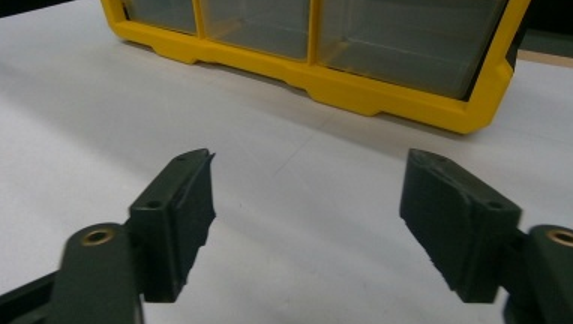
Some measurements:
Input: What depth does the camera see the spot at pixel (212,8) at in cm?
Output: I'd say 29.0cm.
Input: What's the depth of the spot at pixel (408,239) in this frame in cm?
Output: Around 16.6cm.
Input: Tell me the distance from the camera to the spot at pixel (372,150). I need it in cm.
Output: Its depth is about 22.2cm.
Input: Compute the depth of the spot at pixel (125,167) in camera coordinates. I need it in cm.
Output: Maybe 20.8cm.
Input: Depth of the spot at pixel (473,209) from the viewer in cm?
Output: The spot at pixel (473,209) sits about 7.4cm away.
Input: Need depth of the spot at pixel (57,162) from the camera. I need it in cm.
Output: Looks like 21.1cm.
